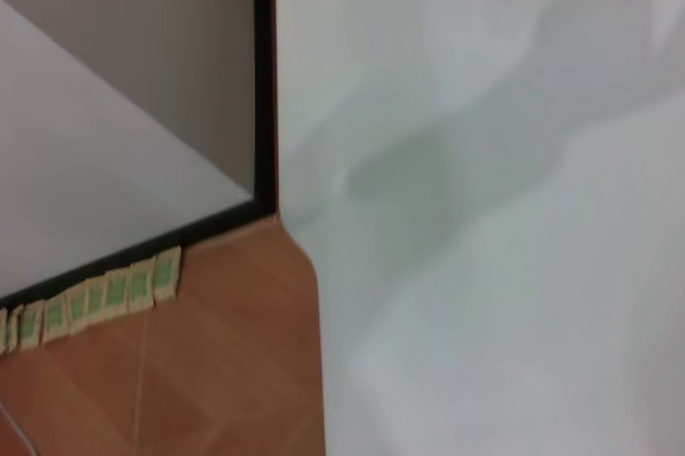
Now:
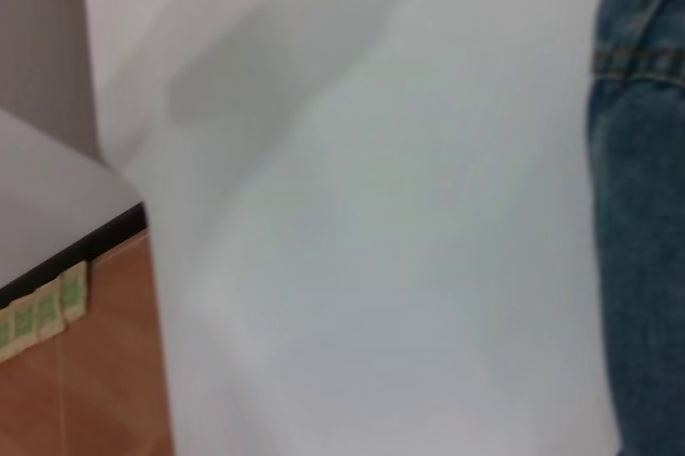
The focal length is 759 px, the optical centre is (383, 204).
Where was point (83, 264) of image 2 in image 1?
[178, 249]
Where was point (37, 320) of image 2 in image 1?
[128, 293]
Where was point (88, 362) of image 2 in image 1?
[170, 341]
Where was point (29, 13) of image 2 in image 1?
[170, 13]
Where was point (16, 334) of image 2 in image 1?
[107, 303]
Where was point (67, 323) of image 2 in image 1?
[156, 301]
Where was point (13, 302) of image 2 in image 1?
[108, 272]
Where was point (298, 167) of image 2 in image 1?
[456, 270]
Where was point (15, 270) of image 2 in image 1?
[116, 244]
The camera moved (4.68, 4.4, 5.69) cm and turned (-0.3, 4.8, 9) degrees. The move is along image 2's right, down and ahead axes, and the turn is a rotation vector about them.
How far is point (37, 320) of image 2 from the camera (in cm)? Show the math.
In image 1: (128, 293)
Lens distortion: small
Corrected for the turn = (128, 293) rotated by (0.3, -4.8, -9) degrees = (73, 337)
Parallax in x = 73 - 37 = 36 px
Pixels from centre = 73 - 383 = -310 px
Depth = (focal length × move right - pixels from centre × move ahead) / parallax = (759 × 4.68 - (-310) × 5.69) / 36 = (3552.12 - (-1763.9)) / 36 = 5316.02 / 36 = 147.7 cm
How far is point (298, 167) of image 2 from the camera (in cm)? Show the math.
In image 1: (456, 270)
Lens distortion: small
Corrected for the turn = (456, 270) rotated by (0.3, -4.8, -9) degrees = (401, 258)
Parallax in x = 401 - 298 = 103 px
Pixels from centre = 401 - 383 = 18 px
Depth = (focal length × move right - pixels from centre × move ahead) / parallax = (759 × 4.68 - 18 × 5.69) / 103 = (3552.12 - 102.42) / 103 = 3449.7 / 103 = 33.5 cm
